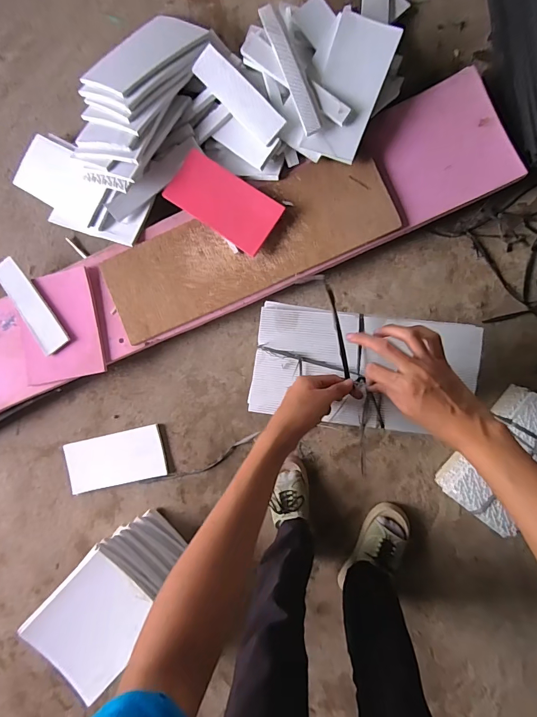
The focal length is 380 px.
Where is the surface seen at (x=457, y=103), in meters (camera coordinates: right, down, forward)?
(0.414, -0.557, 0.829)

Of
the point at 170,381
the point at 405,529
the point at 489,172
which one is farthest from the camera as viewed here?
the point at 170,381

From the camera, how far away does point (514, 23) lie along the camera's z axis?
2.779ft

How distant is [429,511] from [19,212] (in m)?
1.323

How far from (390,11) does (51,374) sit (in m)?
1.192

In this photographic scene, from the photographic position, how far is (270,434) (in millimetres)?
366

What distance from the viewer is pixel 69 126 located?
1.116 meters

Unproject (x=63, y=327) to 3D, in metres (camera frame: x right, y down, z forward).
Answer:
(-0.512, -0.077, 0.949)

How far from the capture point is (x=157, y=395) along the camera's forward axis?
100.9cm

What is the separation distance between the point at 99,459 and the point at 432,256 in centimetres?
98.8

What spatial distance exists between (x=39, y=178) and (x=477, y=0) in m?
1.142

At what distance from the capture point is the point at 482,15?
2.868ft

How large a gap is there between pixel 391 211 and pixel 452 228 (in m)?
0.166

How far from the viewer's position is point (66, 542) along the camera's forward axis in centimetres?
103.6

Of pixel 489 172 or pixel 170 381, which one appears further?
pixel 170 381

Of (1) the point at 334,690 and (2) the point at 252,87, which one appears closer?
(2) the point at 252,87

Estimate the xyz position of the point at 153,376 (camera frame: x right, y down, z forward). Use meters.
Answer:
(-0.307, 0.048, 1.011)

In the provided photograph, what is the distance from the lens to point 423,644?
94.7 cm

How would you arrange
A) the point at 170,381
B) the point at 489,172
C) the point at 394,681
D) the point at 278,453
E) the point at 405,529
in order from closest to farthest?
the point at 278,453 → the point at 394,681 → the point at 489,172 → the point at 405,529 → the point at 170,381

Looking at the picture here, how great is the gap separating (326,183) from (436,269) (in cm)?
32.8

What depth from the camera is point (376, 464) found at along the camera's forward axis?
930 millimetres

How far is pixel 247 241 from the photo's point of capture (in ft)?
2.911

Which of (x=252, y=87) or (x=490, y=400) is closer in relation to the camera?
(x=252, y=87)
